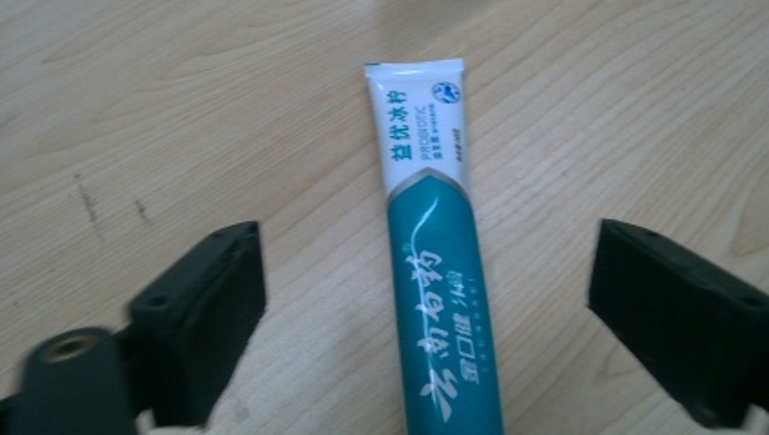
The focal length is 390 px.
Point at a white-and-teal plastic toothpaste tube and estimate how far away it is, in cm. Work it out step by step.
Location: (441, 303)
Endpoints: (392, 253), (477, 244)
Apparent size = √((477 - 392)² + (253 - 244)²) = 85 px
Real size ≈ 3.1 cm
Distance from the camera = focal length · real size / apparent size = 390 · 3.1 / 85 = 14.2 cm
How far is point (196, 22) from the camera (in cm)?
21.6
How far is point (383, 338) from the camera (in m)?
0.150
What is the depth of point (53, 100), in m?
0.205
